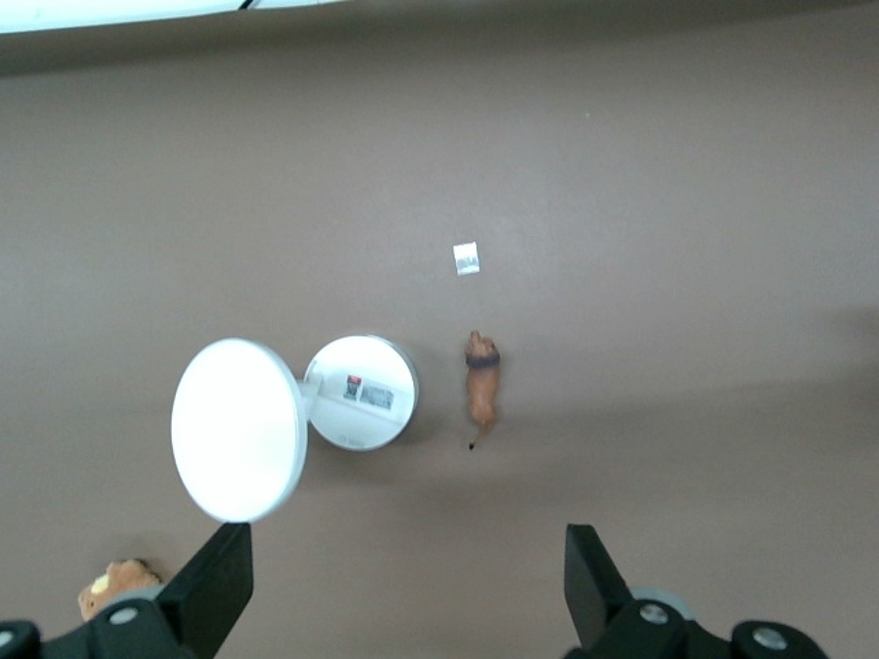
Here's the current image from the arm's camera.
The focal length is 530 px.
[INFO] L/R offset to the small white tag at pixel 467,258: right by 35 mm
